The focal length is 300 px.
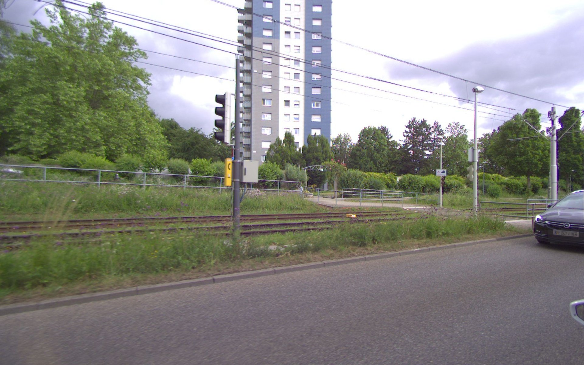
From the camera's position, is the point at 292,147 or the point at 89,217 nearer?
the point at 89,217

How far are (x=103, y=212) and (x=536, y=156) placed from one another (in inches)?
1568

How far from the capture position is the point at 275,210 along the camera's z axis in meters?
15.5

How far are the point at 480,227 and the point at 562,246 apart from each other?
201 cm

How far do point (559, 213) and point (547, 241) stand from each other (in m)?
0.88

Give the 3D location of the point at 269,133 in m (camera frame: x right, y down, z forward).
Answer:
(-5.11, -9.99, 61.24)

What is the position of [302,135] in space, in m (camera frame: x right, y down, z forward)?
(1.77, -9.89, 62.26)

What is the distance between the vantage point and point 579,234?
732 cm

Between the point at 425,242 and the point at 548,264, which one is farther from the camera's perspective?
the point at 425,242

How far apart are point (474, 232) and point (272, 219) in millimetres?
6906

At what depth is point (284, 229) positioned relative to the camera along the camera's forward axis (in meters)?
9.12

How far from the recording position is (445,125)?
71.3 metres

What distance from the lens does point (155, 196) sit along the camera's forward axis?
43.3 feet

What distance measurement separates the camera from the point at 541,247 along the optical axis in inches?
292

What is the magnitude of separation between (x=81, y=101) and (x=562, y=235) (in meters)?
37.1

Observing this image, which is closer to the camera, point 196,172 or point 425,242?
point 425,242

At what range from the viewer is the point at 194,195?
14967 mm

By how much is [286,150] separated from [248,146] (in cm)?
2432

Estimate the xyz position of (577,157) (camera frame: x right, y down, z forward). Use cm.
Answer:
(3391, -312, 3591)

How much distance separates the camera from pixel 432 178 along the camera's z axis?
1257 inches

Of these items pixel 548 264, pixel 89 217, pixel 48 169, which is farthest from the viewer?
pixel 48 169

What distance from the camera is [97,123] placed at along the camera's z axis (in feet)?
93.6

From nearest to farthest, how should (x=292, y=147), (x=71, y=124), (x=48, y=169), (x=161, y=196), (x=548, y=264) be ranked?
(x=548, y=264)
(x=161, y=196)
(x=48, y=169)
(x=71, y=124)
(x=292, y=147)
